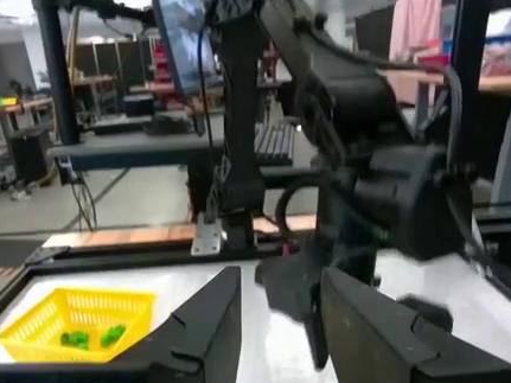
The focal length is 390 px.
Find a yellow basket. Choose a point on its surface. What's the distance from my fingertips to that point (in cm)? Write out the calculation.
Where the fingertips would meet: at (283, 284), depth ~ 11.0 cm
Yellow basket: at (87, 310), depth ~ 51.2 cm
Ahead = object depth - fingertip depth = 51.2 - 11.0 = 40.2 cm
Right of the fingertips ~ -22.5 cm
Down from the fingertips ~ 10.5 cm
Total distance = sqrt(ahead**2 + right**2 + down**2) = sqrt(40.2**2 + (-22.5)**2 + 10.5**2) = 47.2 cm
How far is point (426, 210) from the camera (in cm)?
25.1
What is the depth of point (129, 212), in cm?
314.1
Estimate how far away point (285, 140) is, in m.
1.131
